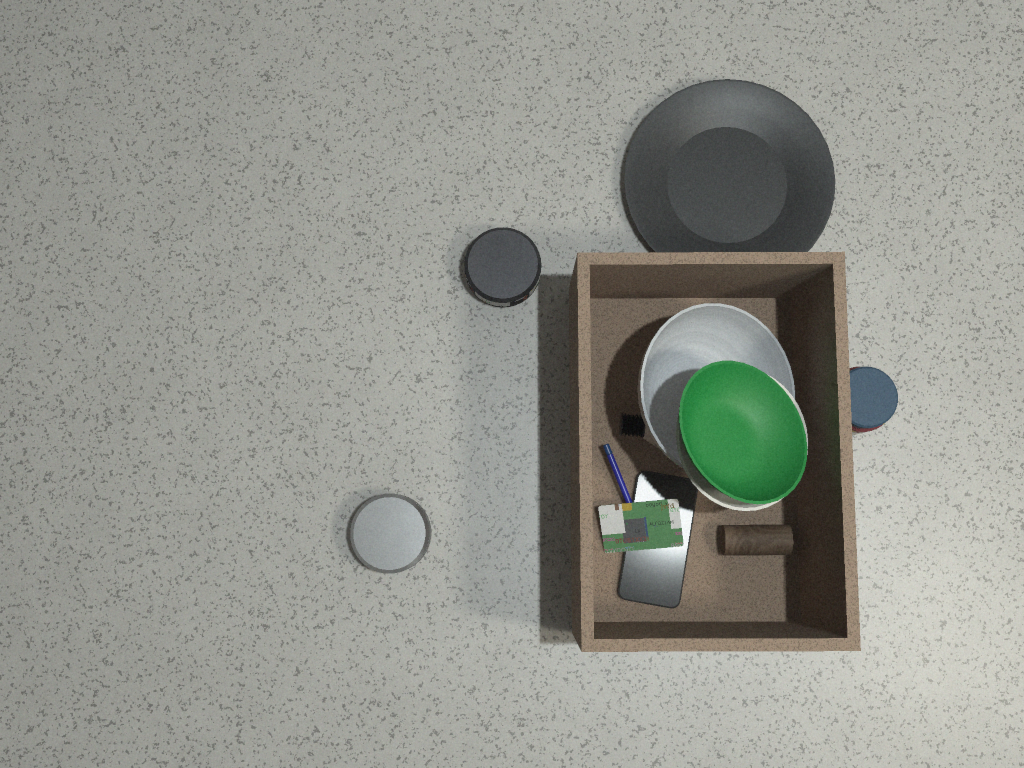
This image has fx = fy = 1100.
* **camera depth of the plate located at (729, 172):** 1.25 metres
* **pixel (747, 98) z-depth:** 1.25 metres
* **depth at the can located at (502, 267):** 1.20 metres
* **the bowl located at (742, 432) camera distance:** 1.09 metres
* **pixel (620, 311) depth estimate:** 1.23 metres
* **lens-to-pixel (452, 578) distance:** 1.20 metres
